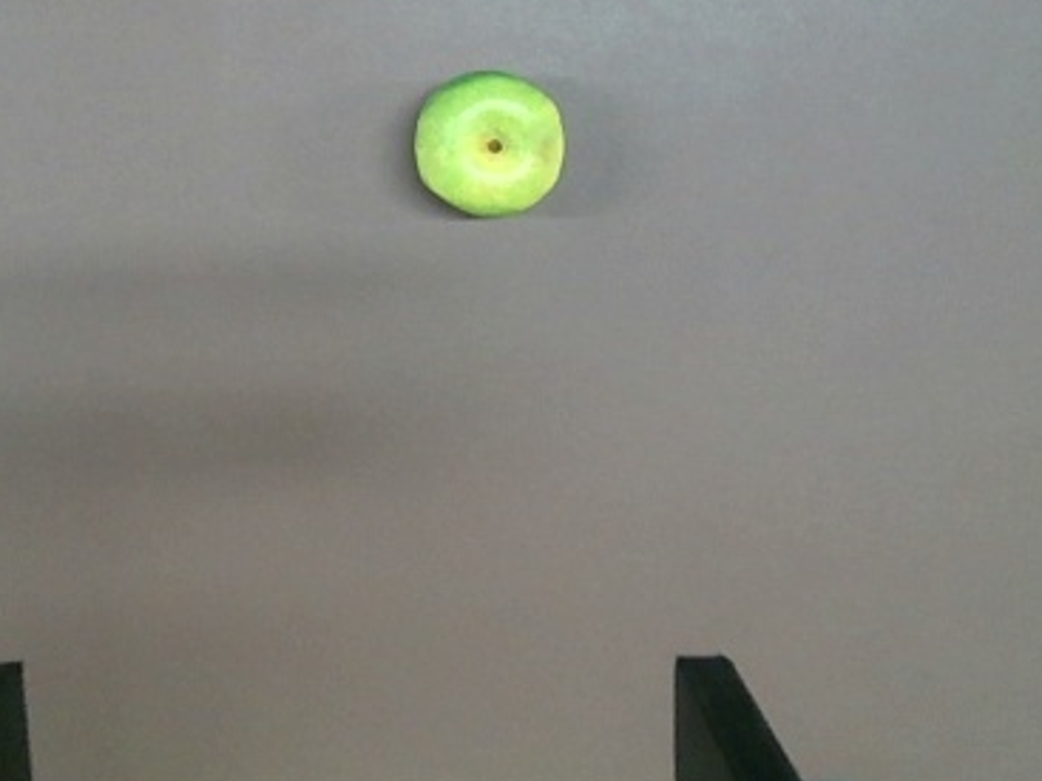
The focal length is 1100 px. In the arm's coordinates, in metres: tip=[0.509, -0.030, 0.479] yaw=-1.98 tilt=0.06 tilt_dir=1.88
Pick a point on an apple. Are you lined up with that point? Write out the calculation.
Apple: pixel (489, 132)
Spot straight below the gripper: (436, 252)
Offset right in the image ≈ 0.029 m
Offset up in the image ≈ 0.071 m
Image right, in the arm's axes = (cos(yaw), sin(yaw)) = (cos(-1.98), sin(-1.98)) = (-0.398, -0.917)
Image up, in the arm's axes = (-sin(yaw), cos(yaw)) = (0.917, -0.398)
Move = offset right · image right + offset up · image up = 0.029 · (-0.398, -0.917) + 0.071 · (0.917, -0.398) = (0.054, -0.055) m
Target = tip + move = (0.509, -0.030) + (0.054, -0.055) = (0.563, -0.085) m
Distance to move = √(0.054² + (-0.055)²) = 0.077 m
Lined up (within 0.02 m)? 0.077 ≥ 0.02, so no
